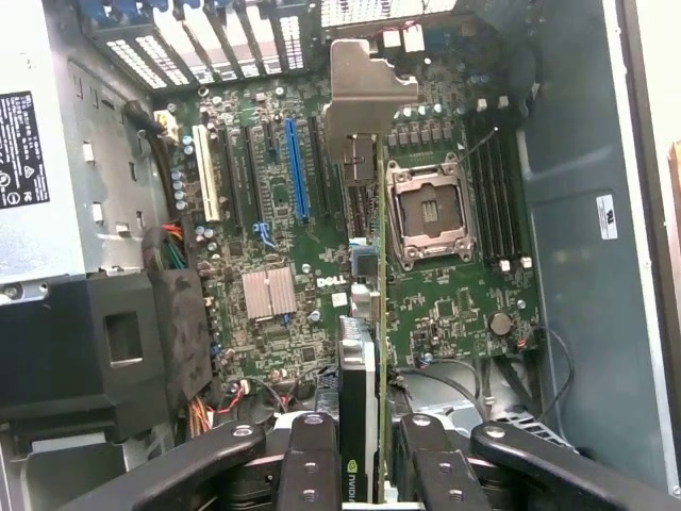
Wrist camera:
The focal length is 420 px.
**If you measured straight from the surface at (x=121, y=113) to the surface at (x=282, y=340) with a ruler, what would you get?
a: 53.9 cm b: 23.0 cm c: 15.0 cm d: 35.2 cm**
b

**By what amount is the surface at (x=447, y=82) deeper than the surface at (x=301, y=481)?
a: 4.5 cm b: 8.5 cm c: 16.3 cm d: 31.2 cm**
d

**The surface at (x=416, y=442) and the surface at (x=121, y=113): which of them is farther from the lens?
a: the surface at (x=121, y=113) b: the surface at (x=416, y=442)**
a

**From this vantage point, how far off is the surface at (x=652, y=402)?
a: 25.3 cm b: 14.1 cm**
a

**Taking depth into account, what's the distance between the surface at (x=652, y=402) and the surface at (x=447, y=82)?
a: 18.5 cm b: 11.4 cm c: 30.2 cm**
c

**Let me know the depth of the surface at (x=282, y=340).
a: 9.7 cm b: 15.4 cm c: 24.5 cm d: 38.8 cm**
d

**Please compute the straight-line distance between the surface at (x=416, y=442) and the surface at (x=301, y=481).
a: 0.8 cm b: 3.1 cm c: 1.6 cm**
b

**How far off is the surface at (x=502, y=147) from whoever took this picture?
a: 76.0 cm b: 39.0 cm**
b

